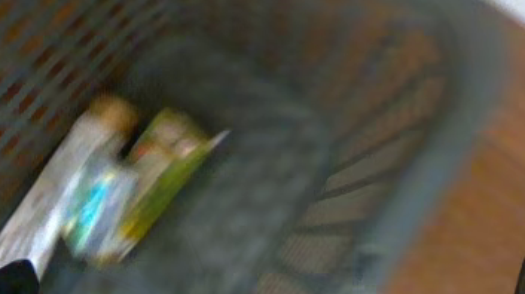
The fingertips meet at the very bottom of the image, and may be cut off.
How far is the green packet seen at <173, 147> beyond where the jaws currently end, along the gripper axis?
around 30.5 centimetres

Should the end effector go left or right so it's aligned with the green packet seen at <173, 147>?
left

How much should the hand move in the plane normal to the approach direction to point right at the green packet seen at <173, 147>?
left by 9.8 centimetres / down by 14.5 centimetres

